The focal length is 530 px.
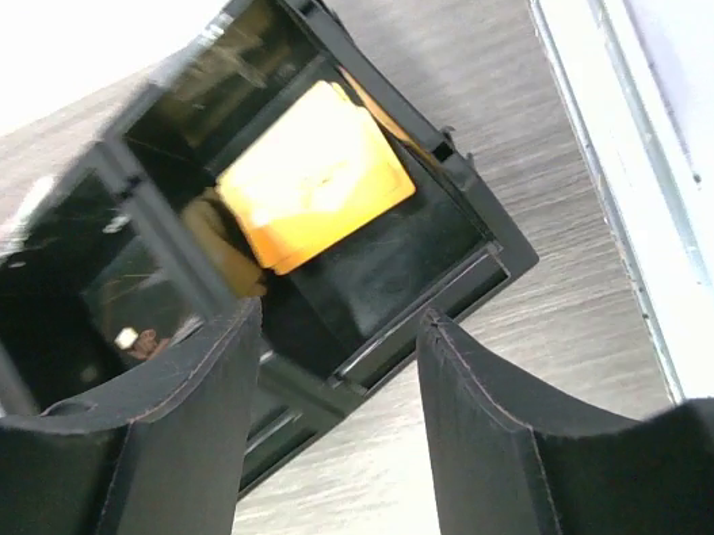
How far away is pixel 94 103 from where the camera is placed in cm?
35.9

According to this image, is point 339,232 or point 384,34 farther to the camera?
point 384,34

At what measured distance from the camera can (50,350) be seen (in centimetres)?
29.4

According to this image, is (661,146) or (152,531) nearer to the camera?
(152,531)

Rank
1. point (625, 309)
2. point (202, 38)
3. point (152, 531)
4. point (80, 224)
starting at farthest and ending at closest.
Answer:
point (80, 224), point (625, 309), point (202, 38), point (152, 531)

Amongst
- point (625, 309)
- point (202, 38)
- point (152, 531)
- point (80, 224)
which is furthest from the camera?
point (80, 224)

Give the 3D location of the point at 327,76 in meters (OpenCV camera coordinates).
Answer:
(-0.017, -0.110, 0.301)

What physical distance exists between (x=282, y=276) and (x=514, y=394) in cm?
22.9

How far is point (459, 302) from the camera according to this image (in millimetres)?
248

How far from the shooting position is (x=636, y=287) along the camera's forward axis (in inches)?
10.32

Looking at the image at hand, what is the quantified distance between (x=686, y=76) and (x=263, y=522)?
0.325 metres

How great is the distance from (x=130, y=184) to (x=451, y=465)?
0.209 metres

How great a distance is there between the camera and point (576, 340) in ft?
0.880

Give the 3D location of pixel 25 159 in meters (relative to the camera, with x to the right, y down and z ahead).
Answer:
(-0.239, -0.078, 0.372)

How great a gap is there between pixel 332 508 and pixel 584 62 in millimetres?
282

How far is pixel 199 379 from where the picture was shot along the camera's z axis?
90 millimetres

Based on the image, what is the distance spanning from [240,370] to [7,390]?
210 mm

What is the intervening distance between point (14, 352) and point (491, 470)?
27.8cm

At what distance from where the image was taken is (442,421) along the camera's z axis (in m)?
0.112

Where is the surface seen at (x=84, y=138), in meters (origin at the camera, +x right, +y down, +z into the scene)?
(-0.189, -0.089, 0.359)

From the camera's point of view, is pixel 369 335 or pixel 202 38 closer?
pixel 202 38

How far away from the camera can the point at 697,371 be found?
0.832 feet

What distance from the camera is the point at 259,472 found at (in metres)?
0.276
